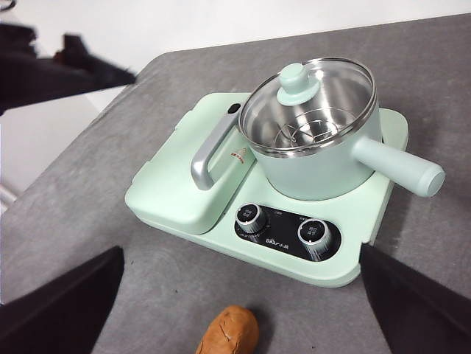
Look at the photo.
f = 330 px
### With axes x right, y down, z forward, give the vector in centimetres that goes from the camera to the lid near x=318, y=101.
[9.0, -8.8, 39.1]

